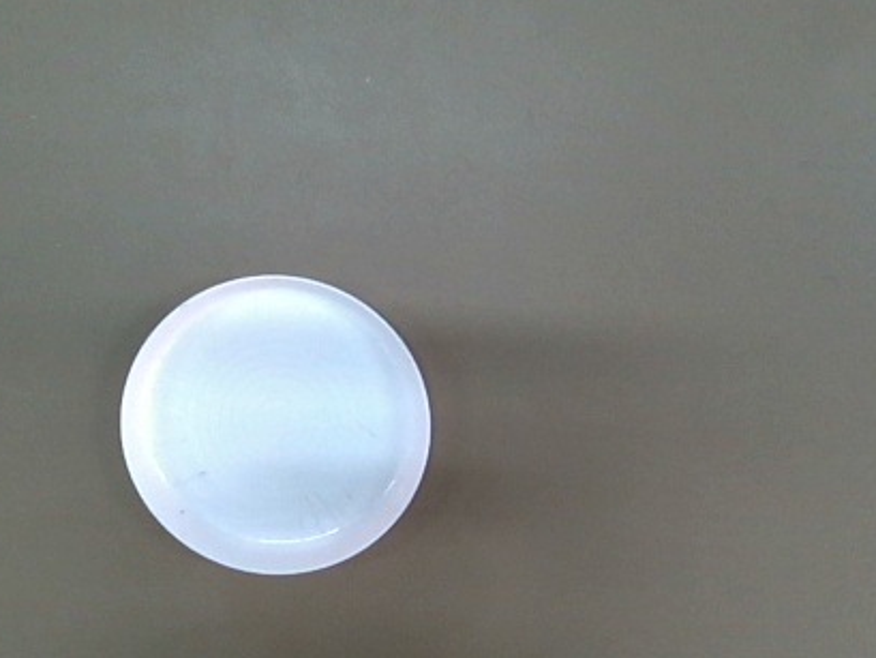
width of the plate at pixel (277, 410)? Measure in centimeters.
18.5 centimetres.

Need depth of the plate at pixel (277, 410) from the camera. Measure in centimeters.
51.2 centimetres.

